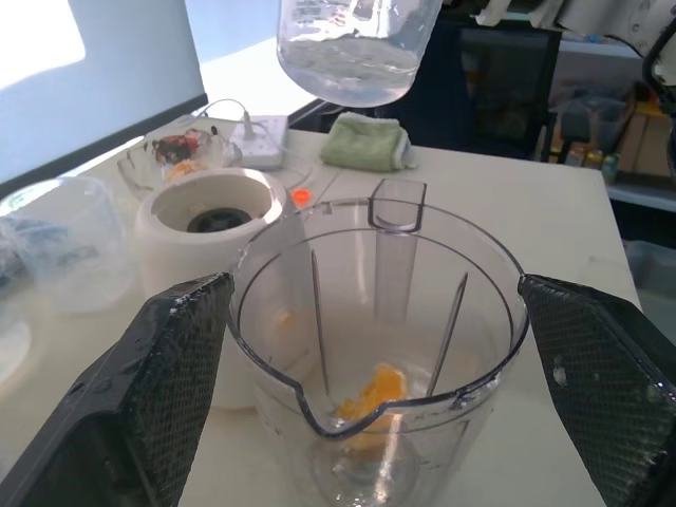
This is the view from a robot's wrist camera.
> Is the orange segment at [370, 391] in excess of 40 centimetres from the lens?
Nope.
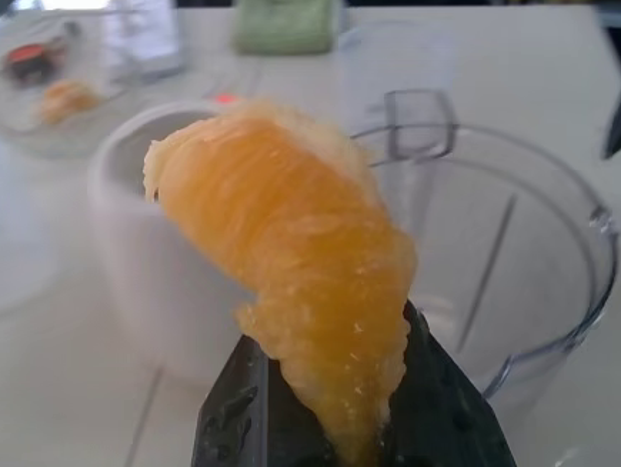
> Is the orange segment at [293, 253] in excess of 10 centimetres from the lens?
Nope.
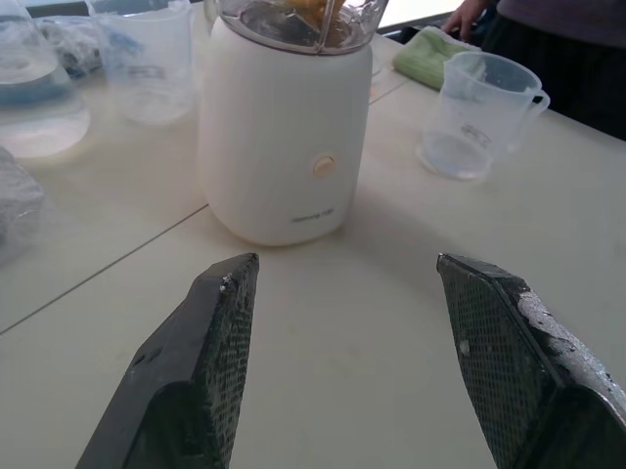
> Is the surface at [102, 149] in excess of 20 centimetres from the lens?
Yep.
